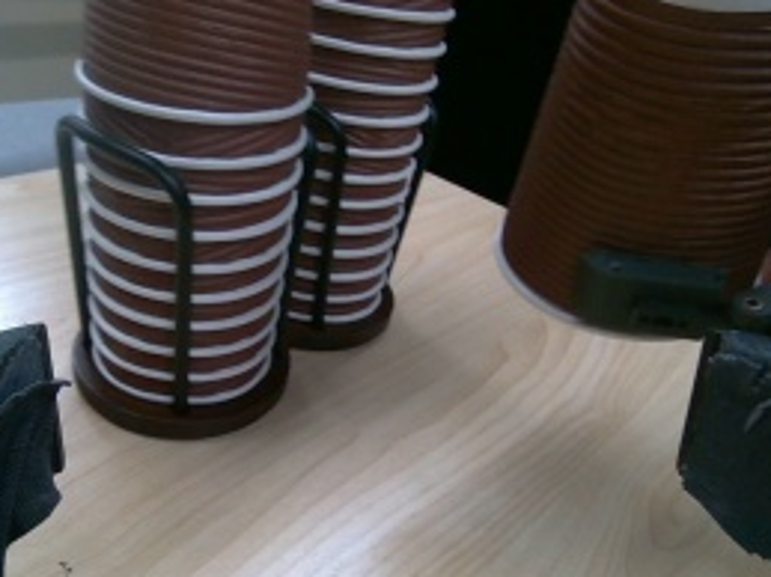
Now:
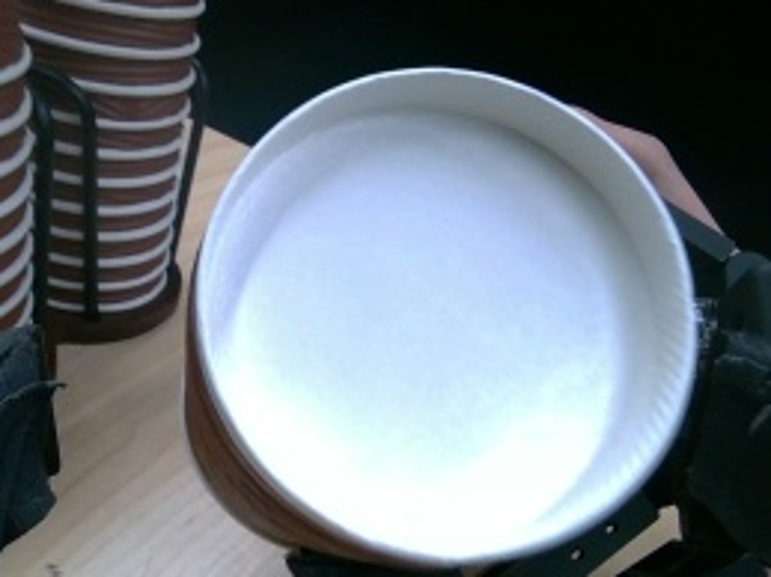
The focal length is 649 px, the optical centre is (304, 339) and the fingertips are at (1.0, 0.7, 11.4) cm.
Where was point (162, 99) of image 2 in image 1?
[401, 130]
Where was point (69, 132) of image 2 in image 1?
[325, 160]
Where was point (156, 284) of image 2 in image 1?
[372, 301]
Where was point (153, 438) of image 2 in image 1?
[375, 438]
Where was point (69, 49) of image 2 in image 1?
[332, 87]
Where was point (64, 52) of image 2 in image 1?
[327, 89]
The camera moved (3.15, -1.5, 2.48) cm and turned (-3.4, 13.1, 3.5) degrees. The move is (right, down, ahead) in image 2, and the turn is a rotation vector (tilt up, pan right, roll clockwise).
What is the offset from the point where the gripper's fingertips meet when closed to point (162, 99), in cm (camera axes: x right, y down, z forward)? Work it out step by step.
Match in image 1: (401, 130)
Lens distortion: small
Corrected for the turn = (401, 130) rotated by (3.4, -13.1, -3.5) degrees = (238, 87)
Disparity in x = 238 - 162 = 76 px
Pixels from centre = 238 - 304 = -66 px
Depth = (focal length * move right - pixels from centre * move ahead) / disparity = (649 * 3.15 - (-66) * 2.48) / 76 = (2044.35 - (-163.68)) / 76 = 2208.03 / 76 = 29.1 cm
Right of the camera = (x - centre x) * depth / focal length = (162 - 304) * 29.1 / 649 = -6.4 cm
Down from the camera = (y - centre y) * depth / focal length = (99 - 339) * 29.1 / 649 = -10.8 cm
From the fingertips = (right, down, depth) - fingertips = (-6.4, -10.8, 29.1) - (1.0, 0.7, 11.4) = (-7.4, -11.5, 17.7) cm
If I closed now, would that point be between the fingertips? no
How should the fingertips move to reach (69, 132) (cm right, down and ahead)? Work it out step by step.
Match in image 1: (325, 160)
Lens distortion: small
Corrected for the turn = (325, 160) rotated by (3.4, -13.1, -3.5) degrees = (161, 117)
Disparity in x = 161 - 69 = 92 px
Pixels from centre = 161 - 304 = -143 px
Depth = (focal length * move right - pixels from centre * move ahead) / disparity = (649 * 3.15 - (-143) * 2.48) / 92 = (2044.35 - (-354.64)) / 92 = 2398.99 / 92 = 26.1 cm
Right of the camera = (x - centre x) * depth / focal length = (69 - 304) * 26.1 / 649 = -9.5 cm
Down from the camera = (y - centre y) * depth / focal length = (132 - 339) * 26.1 / 649 = -8.3 cm
From the fingertips = (right, down, depth) - fingertips = (-9.5, -8.3, 26.1) - (1.0, 0.7, 11.4) = (-10.5, -9.0, 14.7) cm
If I closed now, would that point be between the fingertips? no
